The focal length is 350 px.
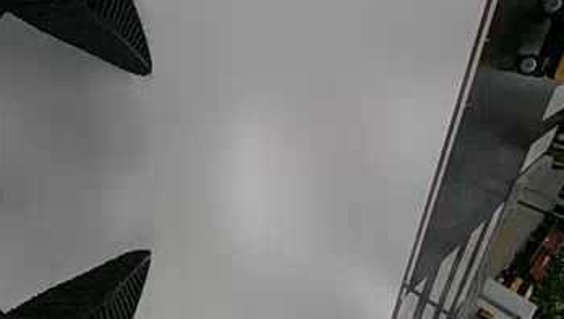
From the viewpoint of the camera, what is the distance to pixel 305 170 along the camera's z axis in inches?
12.59

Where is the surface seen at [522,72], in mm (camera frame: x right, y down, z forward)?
(2343, -854, 3340)

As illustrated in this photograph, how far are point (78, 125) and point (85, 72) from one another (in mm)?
28

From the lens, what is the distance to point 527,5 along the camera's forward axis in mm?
3029

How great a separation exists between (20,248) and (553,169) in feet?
29.963

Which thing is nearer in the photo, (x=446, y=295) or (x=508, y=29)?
(x=508, y=29)

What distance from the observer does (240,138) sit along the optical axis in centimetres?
25.4

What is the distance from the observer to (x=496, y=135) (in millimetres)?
3907

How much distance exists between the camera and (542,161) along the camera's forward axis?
6583 mm

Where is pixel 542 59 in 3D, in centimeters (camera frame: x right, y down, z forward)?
(246.9, -95.6, 324.9)

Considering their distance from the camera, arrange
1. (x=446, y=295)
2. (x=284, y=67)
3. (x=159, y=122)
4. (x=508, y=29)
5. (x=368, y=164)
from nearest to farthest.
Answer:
(x=159, y=122), (x=284, y=67), (x=368, y=164), (x=508, y=29), (x=446, y=295)

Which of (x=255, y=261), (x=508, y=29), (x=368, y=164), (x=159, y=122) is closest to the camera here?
(x=159, y=122)

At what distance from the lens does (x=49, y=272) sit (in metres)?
0.200

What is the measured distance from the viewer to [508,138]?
4.292 meters

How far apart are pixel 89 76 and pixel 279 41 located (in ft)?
0.401

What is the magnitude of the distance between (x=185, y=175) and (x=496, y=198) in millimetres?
5880

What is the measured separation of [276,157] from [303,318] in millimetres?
245

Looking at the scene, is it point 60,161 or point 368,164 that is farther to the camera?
point 368,164

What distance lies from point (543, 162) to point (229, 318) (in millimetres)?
8206

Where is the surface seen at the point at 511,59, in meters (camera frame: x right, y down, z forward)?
(2.178, -0.956, 3.263)

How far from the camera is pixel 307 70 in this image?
0.271m

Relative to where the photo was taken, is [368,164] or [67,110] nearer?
[67,110]

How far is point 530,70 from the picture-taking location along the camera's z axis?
3.281 metres
